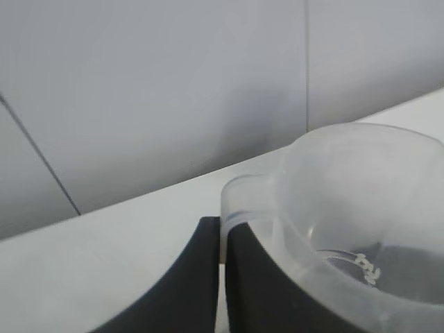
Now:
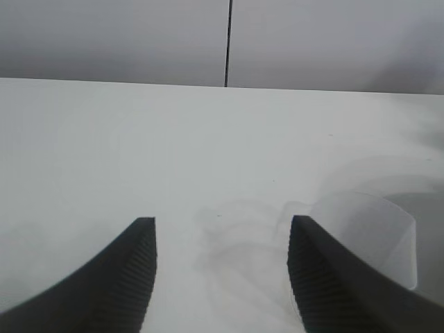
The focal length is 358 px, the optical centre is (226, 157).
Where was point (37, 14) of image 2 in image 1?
out of view
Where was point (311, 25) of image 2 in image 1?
[132, 128]
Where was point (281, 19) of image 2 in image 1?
[97, 133]
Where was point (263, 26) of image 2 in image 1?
[82, 145]
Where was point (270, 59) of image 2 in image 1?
[106, 167]
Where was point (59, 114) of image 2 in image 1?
out of view
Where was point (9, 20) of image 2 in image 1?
out of view
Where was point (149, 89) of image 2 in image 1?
out of view
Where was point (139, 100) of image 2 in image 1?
out of view
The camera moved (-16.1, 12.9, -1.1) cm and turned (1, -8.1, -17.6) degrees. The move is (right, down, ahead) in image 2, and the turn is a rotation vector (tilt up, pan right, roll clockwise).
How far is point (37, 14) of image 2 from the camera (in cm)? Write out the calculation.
Same point in image 1: out of view, so can't triangulate
Estimated depth ≈ 48.2 cm
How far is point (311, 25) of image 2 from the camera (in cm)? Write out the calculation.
Same point in image 1: (132, 128)
Lens distortion: small
Corrected for the turn = (132, 128) rotated by (-1, 8.1, 17.6) degrees = (196, 116)
Shift in x = 196 - 311 = -115 px
Pixels from centre = 196 - 226 = -30 px
Depth = (focal length * move right - pixels from centre * move ahead) / shift = (358 * (-16.1) - (-30) * (-1.1)) / (-115) = (-5763.8 - 33) / (-115) = -5796.8 / (-115) = 50.4 cm
